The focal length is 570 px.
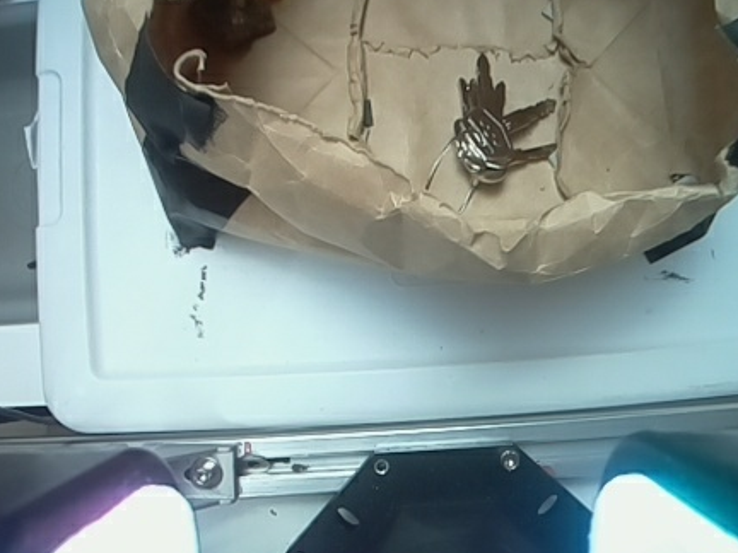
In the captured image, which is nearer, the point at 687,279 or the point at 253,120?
the point at 253,120

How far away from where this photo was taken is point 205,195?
0.22 meters

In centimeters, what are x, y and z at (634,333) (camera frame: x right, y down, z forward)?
(13.1, 2.8, 27.4)

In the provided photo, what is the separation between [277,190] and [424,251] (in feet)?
0.16

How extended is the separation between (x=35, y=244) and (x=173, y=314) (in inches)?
3.88

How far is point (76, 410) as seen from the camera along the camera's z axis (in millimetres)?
279

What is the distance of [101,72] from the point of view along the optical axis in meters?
0.29

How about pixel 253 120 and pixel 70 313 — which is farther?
pixel 70 313

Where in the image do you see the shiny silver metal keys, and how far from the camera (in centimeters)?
(494, 135), 28.4 centimeters

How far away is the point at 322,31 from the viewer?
29.0cm

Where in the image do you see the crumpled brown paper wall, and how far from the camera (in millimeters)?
[417, 219], 160 millimeters

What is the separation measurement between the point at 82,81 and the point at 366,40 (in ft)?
0.49

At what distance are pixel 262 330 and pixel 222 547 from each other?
0.11 m

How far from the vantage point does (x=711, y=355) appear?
10.67 inches

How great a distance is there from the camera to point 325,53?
0.29m

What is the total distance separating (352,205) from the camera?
0.17m

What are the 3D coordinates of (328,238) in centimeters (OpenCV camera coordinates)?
(-1.3, -1.3, 18.4)

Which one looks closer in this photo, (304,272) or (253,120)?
(253,120)

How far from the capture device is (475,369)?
27.5 centimetres
